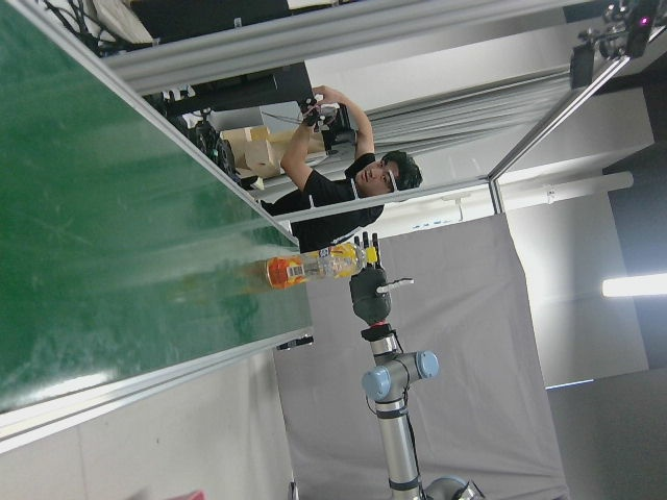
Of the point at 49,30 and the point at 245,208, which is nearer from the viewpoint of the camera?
the point at 49,30

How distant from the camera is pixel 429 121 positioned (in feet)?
9.68

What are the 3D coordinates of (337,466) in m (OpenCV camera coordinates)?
(0.008, 0.755, 1.675)

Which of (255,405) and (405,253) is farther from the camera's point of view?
(405,253)

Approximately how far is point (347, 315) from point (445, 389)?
424 millimetres

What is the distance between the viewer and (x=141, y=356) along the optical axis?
376 millimetres

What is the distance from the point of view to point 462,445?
164.3 centimetres

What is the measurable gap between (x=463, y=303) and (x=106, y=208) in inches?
58.47

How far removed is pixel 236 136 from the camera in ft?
6.32

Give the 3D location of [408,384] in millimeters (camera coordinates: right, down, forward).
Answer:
(190, 352, 1249)

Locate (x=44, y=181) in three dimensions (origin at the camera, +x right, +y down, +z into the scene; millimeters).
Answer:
(-179, -42, 296)

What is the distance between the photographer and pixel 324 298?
5.672ft

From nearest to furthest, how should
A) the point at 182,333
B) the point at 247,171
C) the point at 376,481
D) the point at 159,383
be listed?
the point at 159,383 → the point at 182,333 → the point at 376,481 → the point at 247,171

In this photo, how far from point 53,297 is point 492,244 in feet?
5.24

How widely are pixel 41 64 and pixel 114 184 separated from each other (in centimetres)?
10.0

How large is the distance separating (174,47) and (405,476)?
3.533ft

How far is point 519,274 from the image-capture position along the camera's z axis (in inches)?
66.61

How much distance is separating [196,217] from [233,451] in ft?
2.50

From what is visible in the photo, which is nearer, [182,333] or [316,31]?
[182,333]

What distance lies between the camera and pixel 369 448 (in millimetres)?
1670

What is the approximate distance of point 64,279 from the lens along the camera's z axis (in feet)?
0.97

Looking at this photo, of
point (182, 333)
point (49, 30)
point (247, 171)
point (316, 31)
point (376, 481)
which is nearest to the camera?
point (49, 30)

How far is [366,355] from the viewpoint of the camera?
170.0 centimetres
